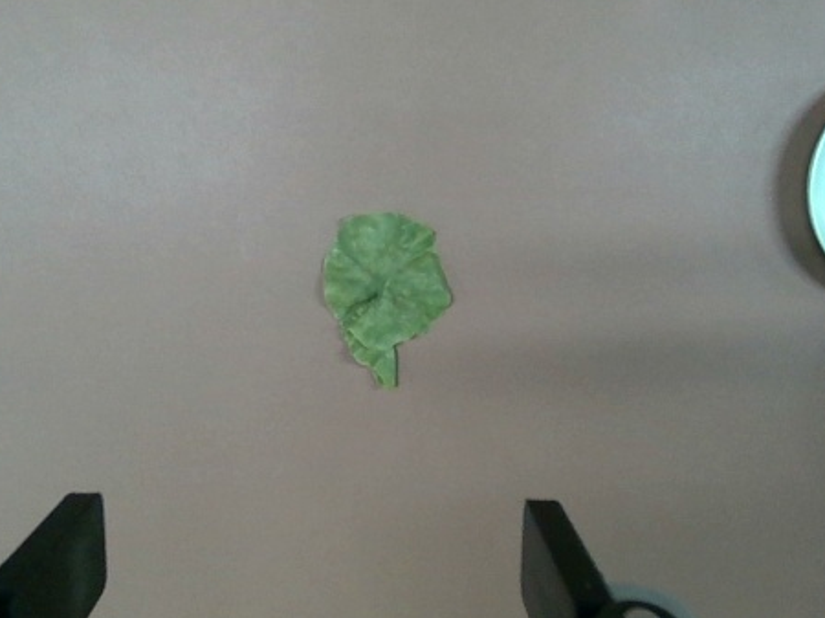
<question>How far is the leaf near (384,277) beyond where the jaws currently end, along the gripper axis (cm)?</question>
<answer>Roughly 43.9 cm.</answer>
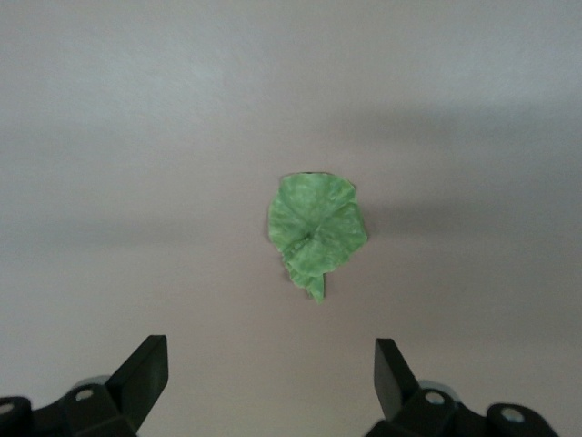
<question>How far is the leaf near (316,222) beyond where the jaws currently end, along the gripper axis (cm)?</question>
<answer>Roughly 21.8 cm.</answer>
